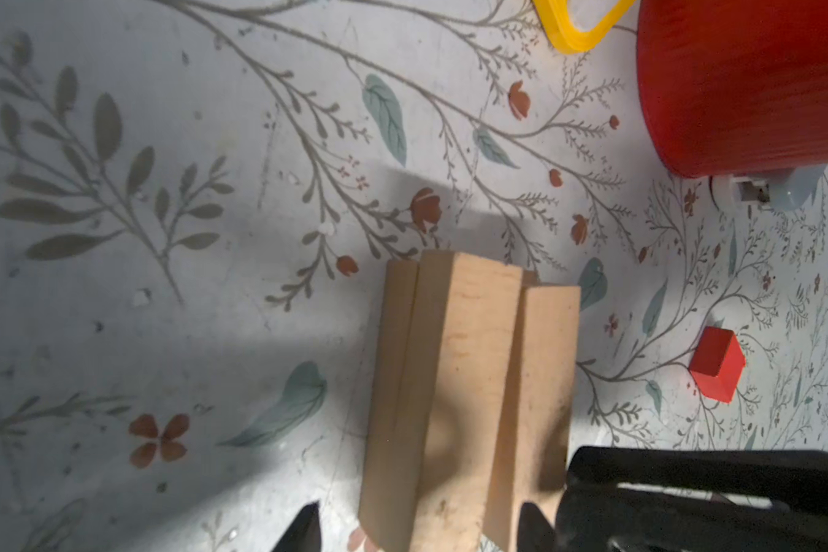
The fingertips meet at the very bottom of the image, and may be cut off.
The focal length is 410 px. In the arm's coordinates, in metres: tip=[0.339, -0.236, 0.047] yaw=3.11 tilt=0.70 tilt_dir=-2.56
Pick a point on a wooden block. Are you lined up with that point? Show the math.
Wooden block: pixel (537, 400)
Spot straight below the gripper: (387, 506)
Gap right in the picture: about 0.045 m
Gap up in the picture: about 0.018 m
Picture right, in the arm's axes = (cos(yaw), sin(yaw)) = (cos(3.11), sin(3.11)) = (-1.000, 0.032)
Picture up, in the arm's axes = (-sin(yaw), cos(yaw)) = (-0.032, -1.000)
Move = gap right * picture right + gap up * picture up = 0.045 * (-1.000, 0.032) + 0.018 * (-0.032, -1.000) = (-0.046, -0.017) m
New position = tip + move = (0.339, -0.236) + (-0.046, -0.017) = (0.293, -0.253) m
Distance to move = sqrt((-0.046)^2 + (-0.017)^2) = 0.049 m
Lined up (within 0.02 m)? 0.049 >= 0.02, so no
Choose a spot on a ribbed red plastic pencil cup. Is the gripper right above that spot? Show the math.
Ribbed red plastic pencil cup: pixel (824, 37)
Spot straight below the gripper: (387, 506)
Gap right in the picture: about 0.141 m
Gap up in the picture: about 0.126 m
Picture right, in the arm's axes = (cos(yaw), sin(yaw)) = (cos(3.11), sin(3.11)) = (-1.000, 0.032)
Picture up, in the arm's axes = (-sin(yaw), cos(yaw)) = (-0.032, -1.000)
Move = gap right * picture right + gap up * picture up = 0.141 * (-1.000, 0.032) + 0.126 * (-0.032, -1.000) = (-0.145, -0.121) m
New position = tip + move = (0.339, -0.236) + (-0.145, -0.121) = (0.194, -0.357) m
Distance to move = sqrt((-0.145)^2 + (-0.121)^2) = 0.189 m
Lined up (within 0.02 m)? 0.189 >= 0.02, so no
